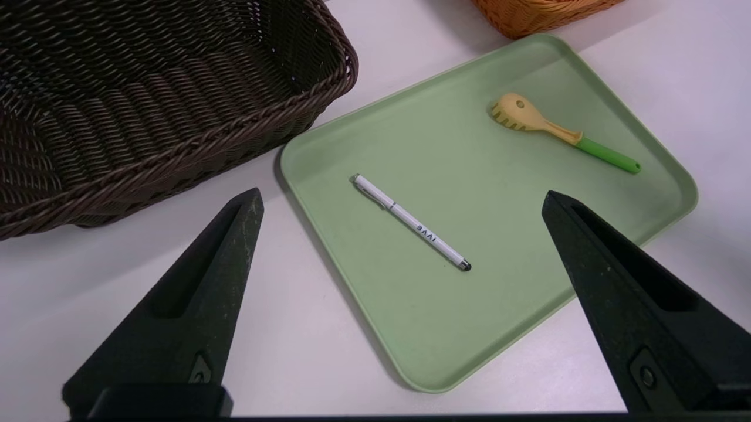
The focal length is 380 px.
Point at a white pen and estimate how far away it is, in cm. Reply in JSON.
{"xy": [411, 223], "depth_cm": 35.8}
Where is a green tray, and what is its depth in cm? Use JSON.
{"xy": [528, 246], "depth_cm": 36.8}
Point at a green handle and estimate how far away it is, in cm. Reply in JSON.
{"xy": [609, 156], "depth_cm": 40.8}
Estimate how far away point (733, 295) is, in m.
0.37
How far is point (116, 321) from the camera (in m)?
0.31
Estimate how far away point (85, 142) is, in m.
0.35
